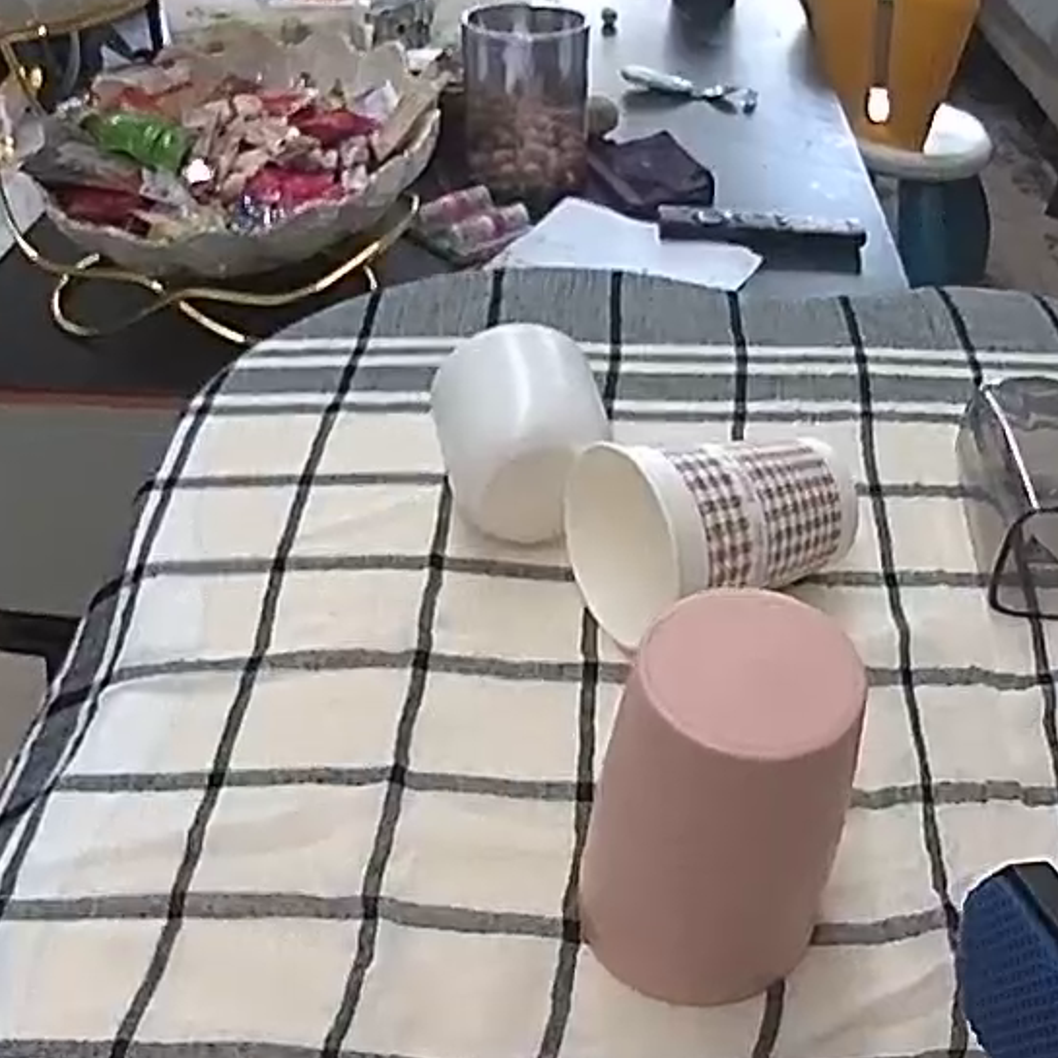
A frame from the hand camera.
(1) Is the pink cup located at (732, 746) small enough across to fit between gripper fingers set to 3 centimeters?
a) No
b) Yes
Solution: a) No
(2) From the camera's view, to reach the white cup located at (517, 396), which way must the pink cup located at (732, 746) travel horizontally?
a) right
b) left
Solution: b) left
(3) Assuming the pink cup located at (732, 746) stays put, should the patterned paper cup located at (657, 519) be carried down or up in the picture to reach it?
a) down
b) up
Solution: a) down
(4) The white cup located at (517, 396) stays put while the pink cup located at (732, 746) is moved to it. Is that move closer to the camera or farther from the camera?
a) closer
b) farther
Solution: b) farther
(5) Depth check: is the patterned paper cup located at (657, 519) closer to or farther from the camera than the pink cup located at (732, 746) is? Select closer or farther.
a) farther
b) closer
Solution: a) farther
